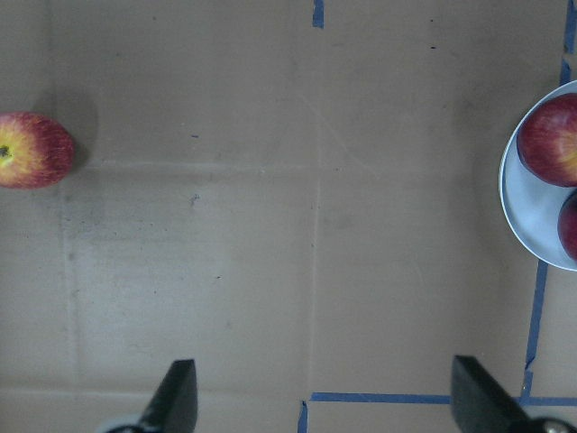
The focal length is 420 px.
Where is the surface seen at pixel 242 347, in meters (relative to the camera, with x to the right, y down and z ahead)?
(-0.049, 0.135, 0.435)

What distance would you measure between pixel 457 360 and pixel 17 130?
0.367 meters

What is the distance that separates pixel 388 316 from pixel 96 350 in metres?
0.305

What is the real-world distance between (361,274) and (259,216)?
0.119 metres

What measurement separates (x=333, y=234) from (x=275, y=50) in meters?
0.183

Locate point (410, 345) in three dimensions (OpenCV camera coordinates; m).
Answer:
(0.126, 0.132, 0.435)

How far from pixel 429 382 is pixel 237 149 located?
313 millimetres

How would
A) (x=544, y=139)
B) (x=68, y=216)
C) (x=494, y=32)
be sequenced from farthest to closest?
(x=68, y=216) → (x=494, y=32) → (x=544, y=139)

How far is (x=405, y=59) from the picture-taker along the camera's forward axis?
389 millimetres

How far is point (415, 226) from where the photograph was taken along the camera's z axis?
415 mm

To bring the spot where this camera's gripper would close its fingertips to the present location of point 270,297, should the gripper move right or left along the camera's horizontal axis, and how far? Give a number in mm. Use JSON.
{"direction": "left", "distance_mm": 31}

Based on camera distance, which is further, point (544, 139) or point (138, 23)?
point (138, 23)

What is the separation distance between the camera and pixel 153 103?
0.397 m

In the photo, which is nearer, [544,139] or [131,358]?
[544,139]

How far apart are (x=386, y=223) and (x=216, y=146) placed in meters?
0.182

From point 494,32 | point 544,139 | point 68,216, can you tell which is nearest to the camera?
point 544,139

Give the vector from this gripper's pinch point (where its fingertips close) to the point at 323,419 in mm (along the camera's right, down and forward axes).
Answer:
(24, 158, 288)

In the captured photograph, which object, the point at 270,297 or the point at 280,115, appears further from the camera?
the point at 270,297

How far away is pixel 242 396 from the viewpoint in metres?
0.444

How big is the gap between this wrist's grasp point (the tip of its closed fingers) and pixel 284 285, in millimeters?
265

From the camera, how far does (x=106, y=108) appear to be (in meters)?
0.398

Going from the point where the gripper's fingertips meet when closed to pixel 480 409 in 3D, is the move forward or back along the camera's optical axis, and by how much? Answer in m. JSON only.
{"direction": "back", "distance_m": 0.038}

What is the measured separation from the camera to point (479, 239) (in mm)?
416

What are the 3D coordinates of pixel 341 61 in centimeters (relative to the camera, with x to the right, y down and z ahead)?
(4.8, -14.5, 39.0)

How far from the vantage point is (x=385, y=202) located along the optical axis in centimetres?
41.1

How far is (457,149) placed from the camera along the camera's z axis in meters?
0.402

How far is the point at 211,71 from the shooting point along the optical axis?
0.392 metres
